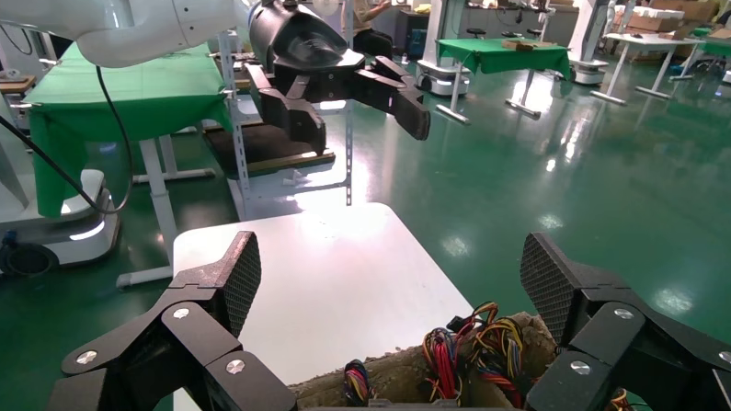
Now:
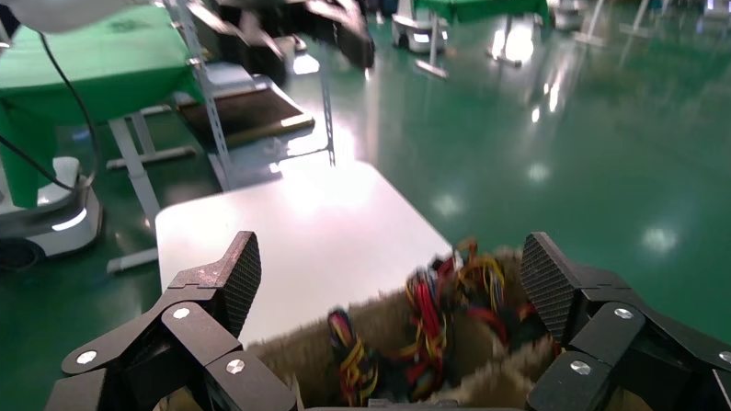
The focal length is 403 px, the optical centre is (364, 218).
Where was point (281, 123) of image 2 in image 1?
[303, 155]
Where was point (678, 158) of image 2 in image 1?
[694, 221]
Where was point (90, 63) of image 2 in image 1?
[130, 86]
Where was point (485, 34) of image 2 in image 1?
[506, 83]
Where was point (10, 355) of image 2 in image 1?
[11, 361]
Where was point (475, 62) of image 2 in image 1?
[495, 110]
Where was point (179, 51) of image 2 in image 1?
[214, 80]
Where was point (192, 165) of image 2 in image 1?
[210, 187]
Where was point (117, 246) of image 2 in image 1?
[129, 261]
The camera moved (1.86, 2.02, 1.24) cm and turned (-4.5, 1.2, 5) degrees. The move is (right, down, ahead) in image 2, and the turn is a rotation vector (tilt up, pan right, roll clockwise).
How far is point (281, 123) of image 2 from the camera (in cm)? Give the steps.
In image 1: (303, 155)
Lens distortion: small
Corrected for the turn = (303, 155) rotated by (4.5, -1.2, -5) degrees = (287, 128)
Shift in x = 287 − 281 = 6 px, too small to triangulate
Depth ≈ 173.0 cm
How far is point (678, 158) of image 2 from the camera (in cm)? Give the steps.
In image 1: (694, 221)
Lens distortion: small
Corrected for the turn = (694, 221) rotated by (4.5, -1.2, -5) degrees = (679, 161)
Shift in y = 161 − 158 = 3 px, too small to triangulate
Depth ≈ 226.8 cm
